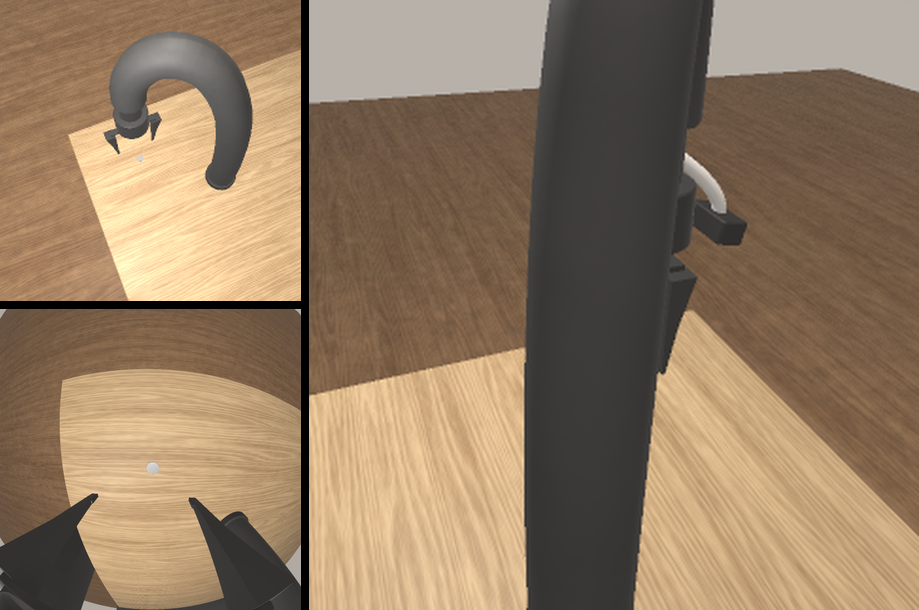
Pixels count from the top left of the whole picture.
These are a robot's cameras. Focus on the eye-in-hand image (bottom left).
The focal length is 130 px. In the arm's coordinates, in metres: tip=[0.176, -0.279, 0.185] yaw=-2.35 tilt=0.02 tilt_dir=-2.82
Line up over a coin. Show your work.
Coin: at (152, 467)
Where the gripper would land: (146, 469)
Offset right in the picture ≈ 0.012 m
Offset up in the picture ≈ 0.005 m
Picture right, in the arm's axes = (cos(yaw), sin(yaw)) = (cos(-2.35), sin(-2.35)) = (-0.703, -0.711)
Picture up, in the arm's axes = (-sin(yaw), cos(yaw)) = (0.711, -0.703)
Move = offset right × picture right + offset up × picture up = 0.012 × (-0.703, -0.711) + 0.005 × (0.711, -0.703) = (-0.005, -0.012) m
Target = tip + move = (0.176, -0.279) + (-0.005, -0.012) = (0.171, -0.291) m
Distance to move = √((-0.005)² + (-0.012)²) = 0.013 m
Lined up to begin with (within 0.02 m)? 0.013 < 0.02, so yes
